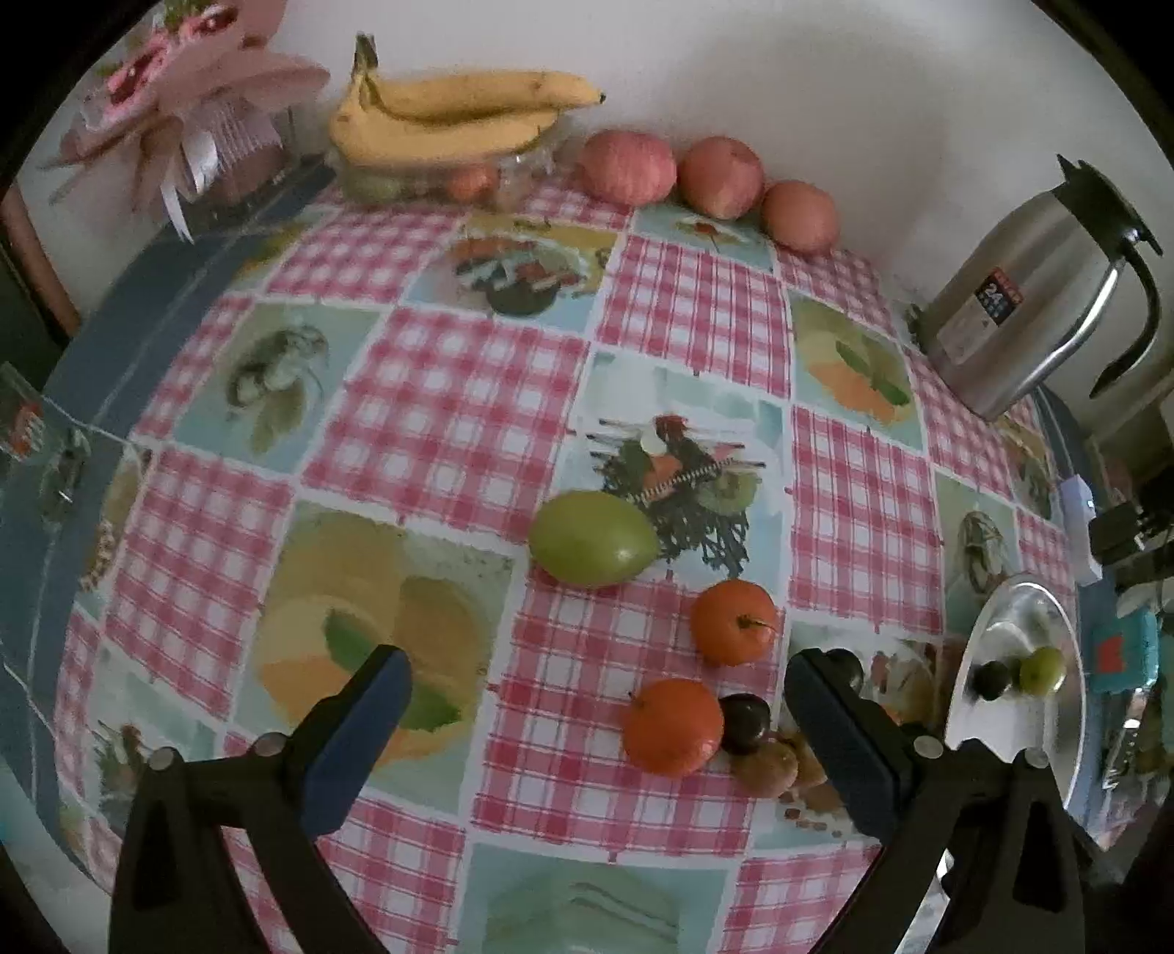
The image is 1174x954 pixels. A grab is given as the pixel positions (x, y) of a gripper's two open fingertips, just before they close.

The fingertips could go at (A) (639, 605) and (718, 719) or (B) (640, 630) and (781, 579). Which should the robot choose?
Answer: B

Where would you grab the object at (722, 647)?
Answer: [[681, 573], [762, 679]]

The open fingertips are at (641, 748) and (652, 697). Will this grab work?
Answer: No

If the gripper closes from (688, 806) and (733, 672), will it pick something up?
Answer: No

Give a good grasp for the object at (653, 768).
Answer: [[634, 792], [683, 655]]

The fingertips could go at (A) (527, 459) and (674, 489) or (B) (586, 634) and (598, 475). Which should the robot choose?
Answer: B

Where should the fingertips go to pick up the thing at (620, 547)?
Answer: [[515, 509], [670, 587]]

